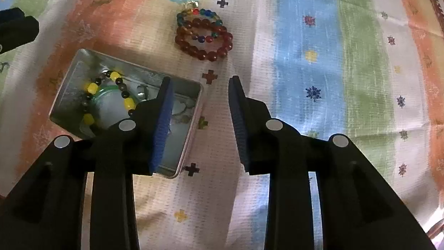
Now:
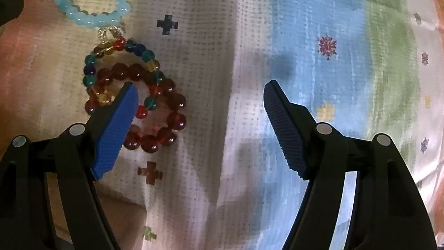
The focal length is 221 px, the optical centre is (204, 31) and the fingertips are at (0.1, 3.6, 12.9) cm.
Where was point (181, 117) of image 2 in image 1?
[230, 43]
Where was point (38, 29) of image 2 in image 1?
[141, 1]
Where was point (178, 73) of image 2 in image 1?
[228, 24]
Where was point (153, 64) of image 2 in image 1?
[216, 17]
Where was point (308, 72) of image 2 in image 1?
[297, 32]
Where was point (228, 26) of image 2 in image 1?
[254, 4]
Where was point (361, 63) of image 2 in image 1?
[333, 32]
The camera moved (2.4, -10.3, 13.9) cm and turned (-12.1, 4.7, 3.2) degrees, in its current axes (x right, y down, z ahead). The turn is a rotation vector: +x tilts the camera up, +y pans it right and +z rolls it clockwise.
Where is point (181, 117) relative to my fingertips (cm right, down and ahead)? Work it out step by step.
Same point in image 1: (230, 43)
Lens distortion: small
With the camera's turn undone = (230, 43) rotated by (12.1, -4.7, -3.2) degrees = (211, -5)
Shift in y = -5 - 117 = -122 px
Pixels from centre = -5 - 31 = -36 px
Depth = (focal length * move down - pixels from centre * move ahead) / shift = (221 * (-10.3) - (-36) * 13.9) / (-122) = (-2276.3 - (-500.4)) / (-122) = -1775.9 / (-122) = 14.6 cm
Right of the camera ≈ -1.6 cm
Down from the camera ≈ 6.0 cm
Offset = (right, down, depth) - fingertips = (-1.6, 6.0, 14.6) - (0.1, 3.6, 12.9) = (-1.7, 2.4, 1.7) cm
If I closed now, would that point be between the fingertips? no
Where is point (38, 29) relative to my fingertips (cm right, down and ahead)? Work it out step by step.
Same point in image 1: (141, 1)
Lens distortion: too large to triangulate
Estimated depth ≈ 15.6 cm
Right of the camera ≈ -14.8 cm
Down from the camera ≈ -0.2 cm
Offset = (right, down, depth) - fingertips = (-14.8, -0.2, 15.6) - (0.1, 3.6, 12.9) = (-14.9, -3.8, 2.7) cm
If I closed now, would that point be between the fingertips? no
